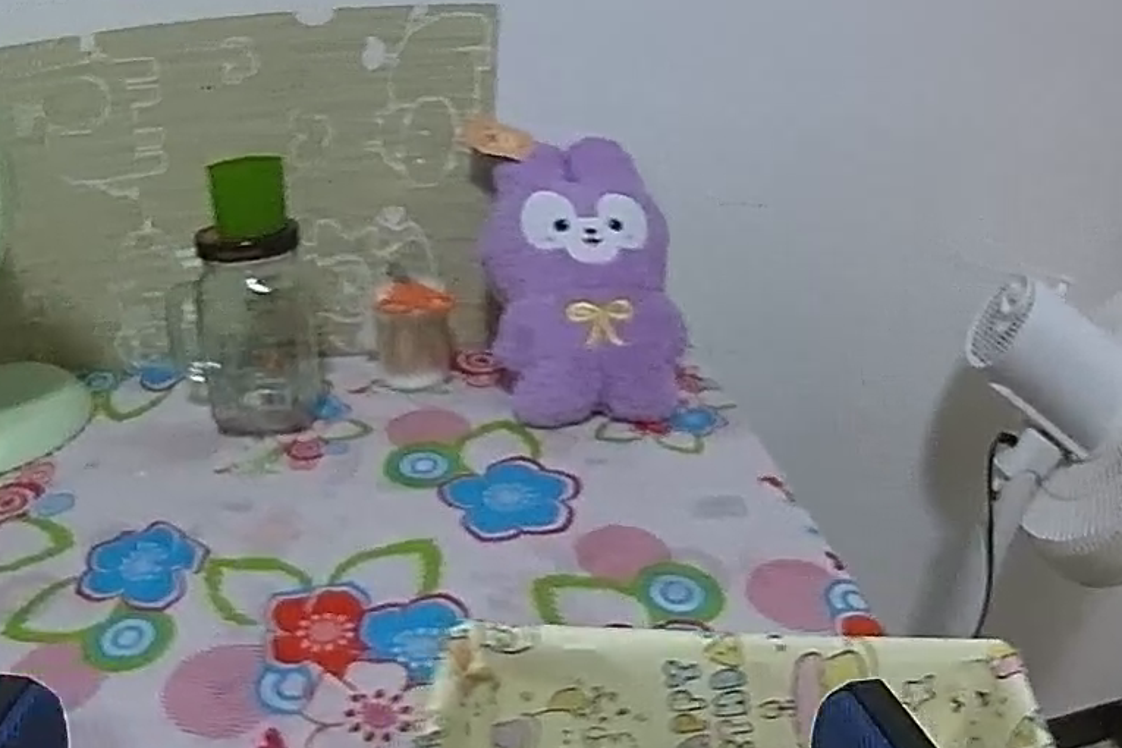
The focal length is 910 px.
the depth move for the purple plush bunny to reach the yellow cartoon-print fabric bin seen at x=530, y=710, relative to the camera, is closer
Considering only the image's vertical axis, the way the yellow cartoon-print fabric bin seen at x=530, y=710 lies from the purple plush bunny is down.
